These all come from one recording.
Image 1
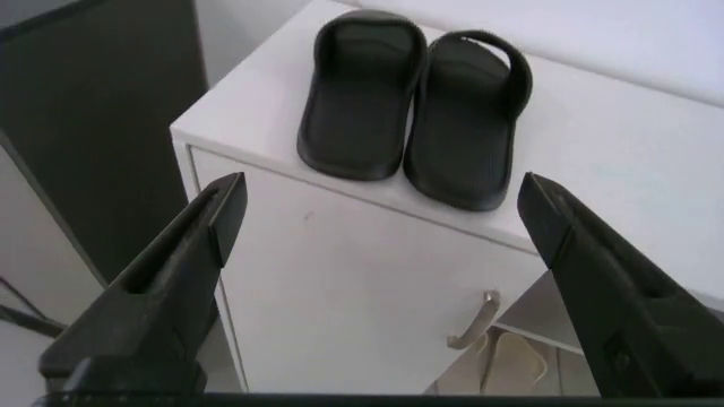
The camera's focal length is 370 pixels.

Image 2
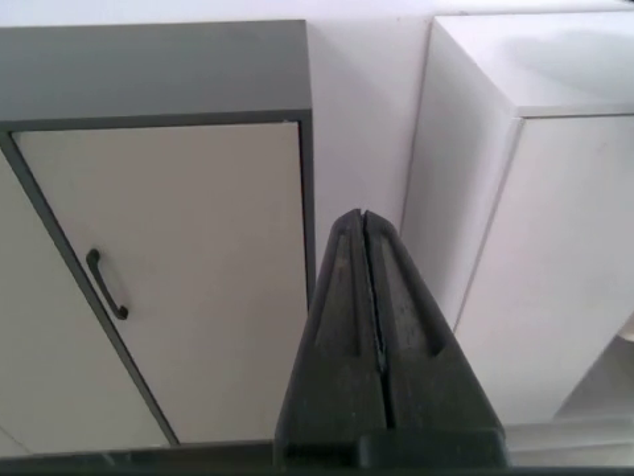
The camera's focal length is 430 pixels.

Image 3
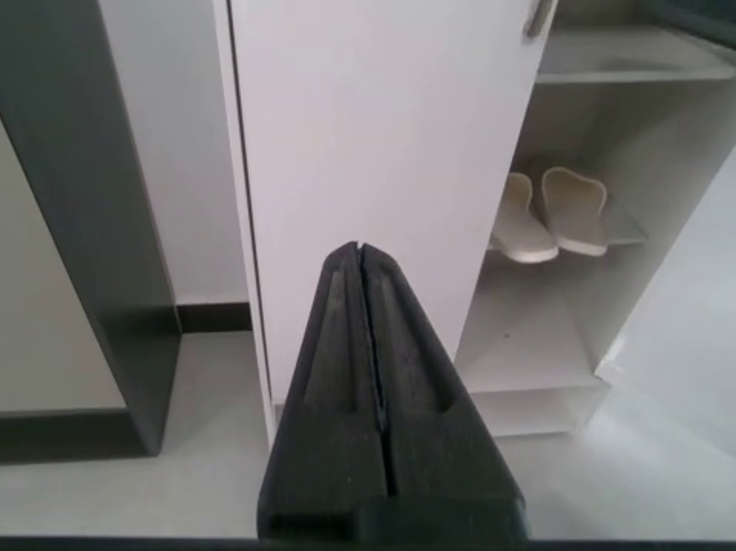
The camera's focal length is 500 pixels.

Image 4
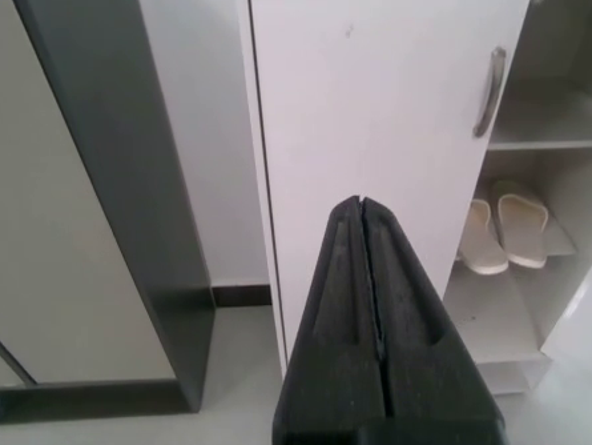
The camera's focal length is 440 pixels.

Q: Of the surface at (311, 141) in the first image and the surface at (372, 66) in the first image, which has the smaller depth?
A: surface at (311, 141) in the first image
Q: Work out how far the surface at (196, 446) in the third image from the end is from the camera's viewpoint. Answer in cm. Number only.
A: 75.2
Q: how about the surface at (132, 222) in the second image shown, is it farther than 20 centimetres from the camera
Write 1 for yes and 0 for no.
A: 1
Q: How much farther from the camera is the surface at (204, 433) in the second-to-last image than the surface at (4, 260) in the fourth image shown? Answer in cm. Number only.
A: 20.3
